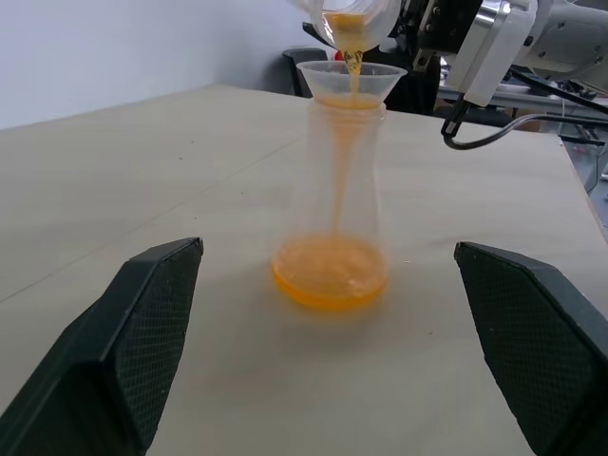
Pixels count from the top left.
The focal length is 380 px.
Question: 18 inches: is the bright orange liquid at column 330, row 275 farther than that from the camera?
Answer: No

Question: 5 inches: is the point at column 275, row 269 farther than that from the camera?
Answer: Yes

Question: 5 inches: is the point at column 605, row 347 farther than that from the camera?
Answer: No

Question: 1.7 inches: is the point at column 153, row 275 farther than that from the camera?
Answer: Yes

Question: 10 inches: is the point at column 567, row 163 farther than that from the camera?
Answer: Yes

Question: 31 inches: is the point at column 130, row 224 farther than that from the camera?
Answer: No

